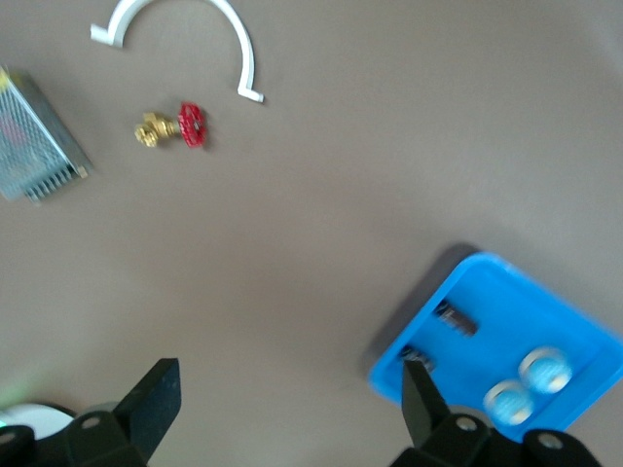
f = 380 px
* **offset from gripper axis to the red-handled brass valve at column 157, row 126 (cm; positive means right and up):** (-17.6, 16.8)
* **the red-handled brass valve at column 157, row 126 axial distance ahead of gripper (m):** 0.295
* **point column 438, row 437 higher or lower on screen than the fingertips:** lower
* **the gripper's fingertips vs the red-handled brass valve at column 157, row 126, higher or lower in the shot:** lower
